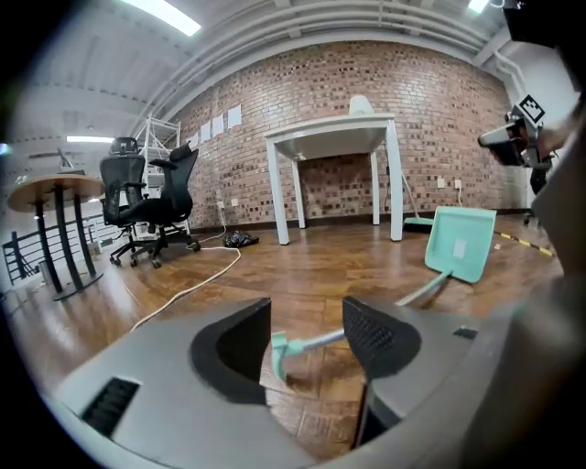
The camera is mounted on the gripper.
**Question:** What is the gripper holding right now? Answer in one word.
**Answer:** Nothing

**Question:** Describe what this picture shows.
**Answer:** A wide-angle view from low down shows an open gripper in front of a mint-green long-handled dustpan on a wooden floor, with a white table, black office chairs, a round table and a brick wall behind.

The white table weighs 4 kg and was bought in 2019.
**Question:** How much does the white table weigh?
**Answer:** 4 kg

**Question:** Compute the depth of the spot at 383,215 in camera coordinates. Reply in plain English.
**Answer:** It's 1.237 meters away.

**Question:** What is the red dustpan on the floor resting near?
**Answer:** The dustpan is mint green, not red; it's near the white table.

